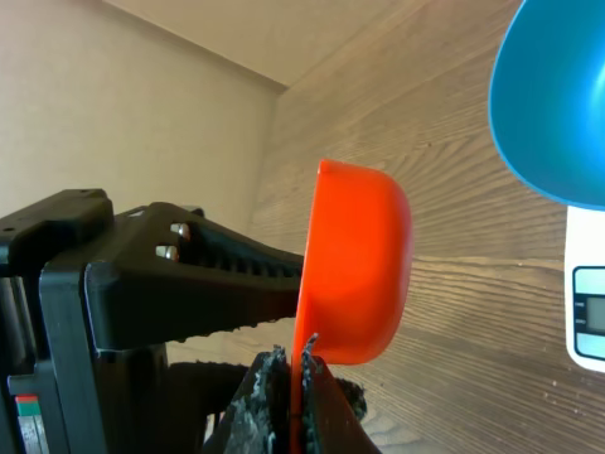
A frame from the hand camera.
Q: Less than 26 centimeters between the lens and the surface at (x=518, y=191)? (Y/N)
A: N
